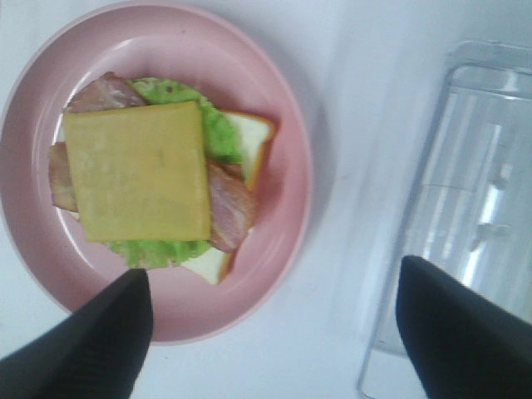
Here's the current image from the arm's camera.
Question: What's the approach-axis offset to the plate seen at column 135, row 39 from the fingertips? No need to be exact.
Answer: Around 7 inches

Question: Robot, how far are your fingertips from the bacon slice seen at column 233, row 204? No need to be exact.
Answer: Around 5 inches

Question: How far across, left or right, is the plate from the jaws? No need to be exact.
Answer: 3 inches left

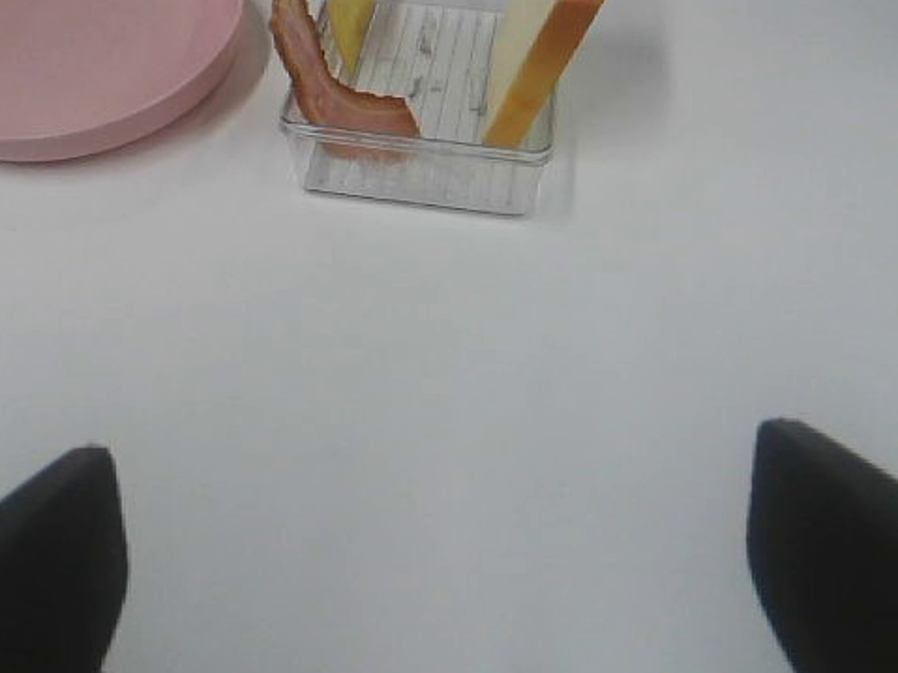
Question: What's the approach-axis offset to the bacon from the fingertips? No need to be exact.
Answer: Around 14 inches

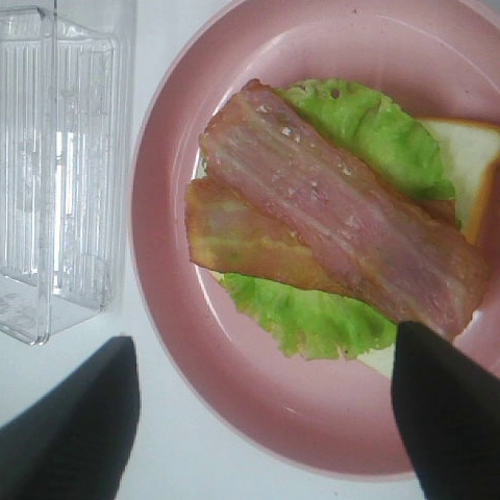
Question: What's the approach-axis offset to the pink plate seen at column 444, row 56 from the fingertips? No need to be exact.
Answer: Around 4 inches

